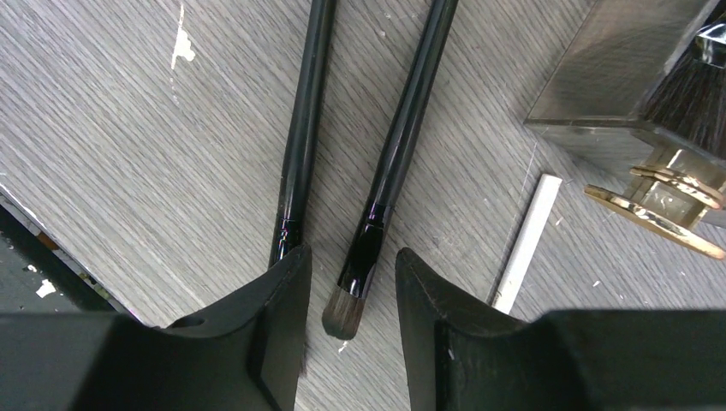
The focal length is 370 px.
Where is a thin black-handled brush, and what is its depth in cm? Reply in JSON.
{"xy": [295, 179], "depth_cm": 14.7}
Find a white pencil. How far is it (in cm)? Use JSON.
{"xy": [548, 187], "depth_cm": 14.7}
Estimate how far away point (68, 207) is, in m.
0.156
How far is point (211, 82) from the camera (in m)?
0.144
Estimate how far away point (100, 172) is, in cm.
15.2
